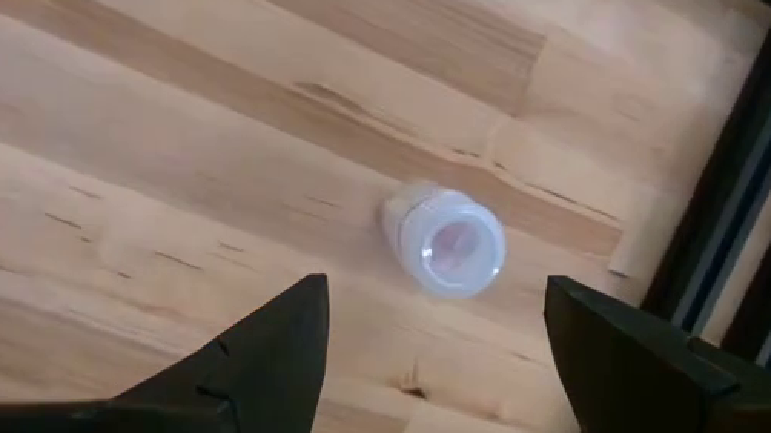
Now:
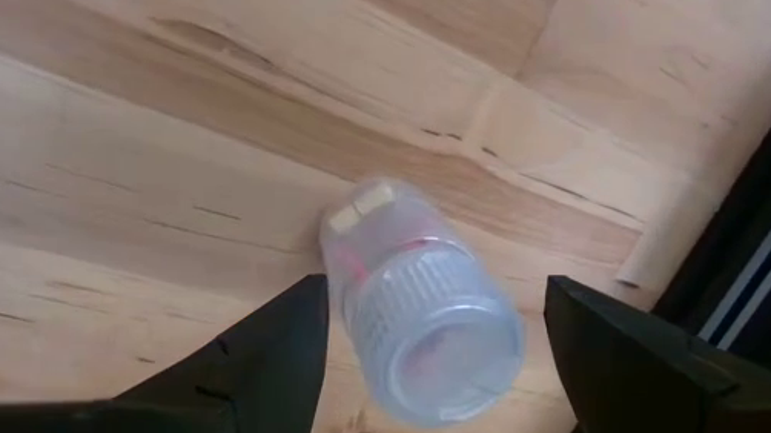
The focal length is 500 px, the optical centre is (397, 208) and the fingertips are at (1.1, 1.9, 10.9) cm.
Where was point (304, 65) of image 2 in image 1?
[379, 108]
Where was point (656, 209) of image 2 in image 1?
[632, 213]
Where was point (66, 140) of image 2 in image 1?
[241, 151]
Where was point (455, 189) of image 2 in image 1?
[476, 191]
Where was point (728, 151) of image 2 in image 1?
[682, 169]
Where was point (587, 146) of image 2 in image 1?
[571, 164]
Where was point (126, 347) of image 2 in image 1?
[256, 294]
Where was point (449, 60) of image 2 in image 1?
[468, 105]
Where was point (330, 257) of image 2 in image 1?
[390, 235]
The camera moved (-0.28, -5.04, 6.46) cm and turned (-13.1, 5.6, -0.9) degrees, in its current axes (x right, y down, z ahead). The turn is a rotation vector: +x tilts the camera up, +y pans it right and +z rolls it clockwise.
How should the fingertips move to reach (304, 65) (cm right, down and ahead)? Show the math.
In image 1: (379, 108)
Lens distortion: small
Without the rotation = (379, 108) rotated by (13.1, -5.6, 0.9) degrees = (329, -21)
Parallax in y = -21 - 65 = -86 px
Pixels from centre = -21 - 208 = -229 px
Depth = (focal length * move down - pixels from centre * move ahead) / parallax = (500 * (-5.04) - (-229) * 6.46) / (-86) = (-2520 - (-1479.34)) / (-86) = -1040.66 / (-86) = 12.1 cm
Right of the camera = (x - centre x) * depth / focal length = (304 - 397) * 12.1 / 500 = -2.3 cm
Down from the camera = (y - centre y) * depth / focal length = (65 - 208) * 12.1 / 500 = -3.5 cm
From the fingertips = (right, down, depth) - fingertips = (-2.3, -3.5, 12.1) - (1.1, 1.9, 10.9) = (-3.4, -5.4, 1.2) cm
Would the fingertips close on that exact spot? no
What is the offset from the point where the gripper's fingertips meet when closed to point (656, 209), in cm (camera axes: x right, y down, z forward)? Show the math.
In image 1: (632, 213)
Lens distortion: small
Without the rotation = (632, 213) rotated by (13.1, -5.6, 0.9) degrees = (580, 102)
Parallax in y = 102 - 209 = -107 px
Pixels from centre = 102 - 208 = -106 px
Depth = (focal length * move down - pixels from centre * move ahead) / parallax = (500 * (-5.04) - (-106) * 6.46) / (-107) = (-2520 - (-684.76)) / (-107) = -1835.24 / (-107) = 17.2 cm
Right of the camera = (x - centre x) * depth / focal length = (656 - 397) * 17.2 / 500 = 8.9 cm
Down from the camera = (y - centre y) * depth / focal length = (209 - 208) * 17.2 / 500 = 0.0 cm
From the fingertips = (right, down, depth) - fingertips = (8.9, 0.0, 17.2) - (1.1, 1.9, 10.9) = (7.8, -1.9, 6.3) cm
Would the fingertips close on that exact spot? no
